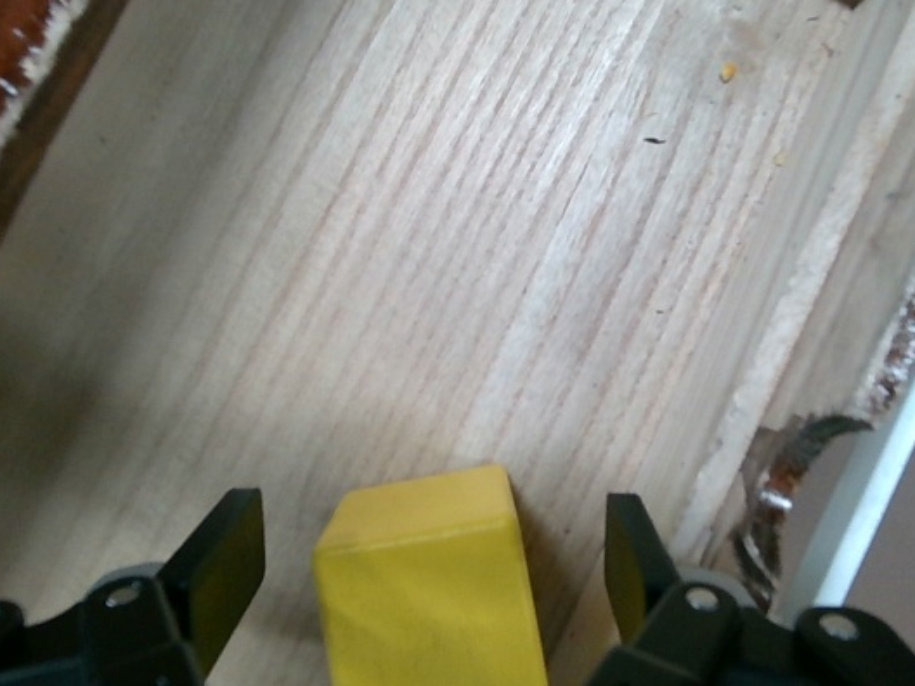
- offset from gripper axis to the small bright yellow cube located at (428, 582): 0.3 cm left, 1.6 cm down
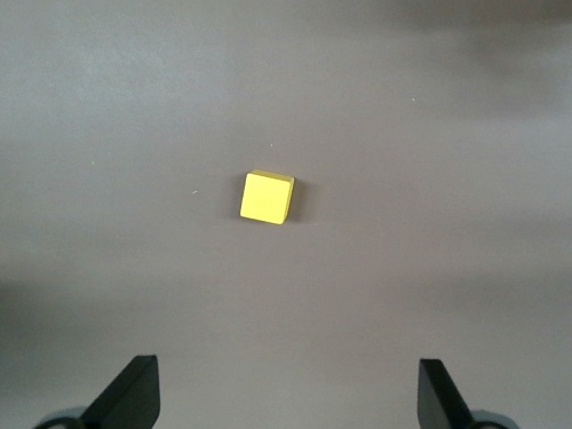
- offset from gripper axis to the block located at (265, 196): 4.8 cm left, 3.6 cm up
